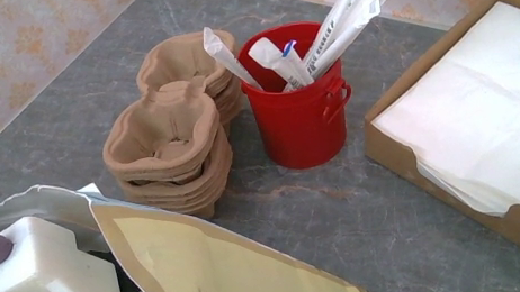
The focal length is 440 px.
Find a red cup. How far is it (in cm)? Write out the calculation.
Location: (301, 121)
Endpoints: (253, 112), (342, 78)
Size in the image = sqrt((342 - 253)^2 + (112 - 78)^2) = 95 px
Real size: about 8.6 cm
Depth = focal length * real size / size in the image = 440 * 8.6 / 95 = 39.8 cm
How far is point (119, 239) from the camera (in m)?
0.101
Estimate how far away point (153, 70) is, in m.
0.486
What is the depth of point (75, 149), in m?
0.607
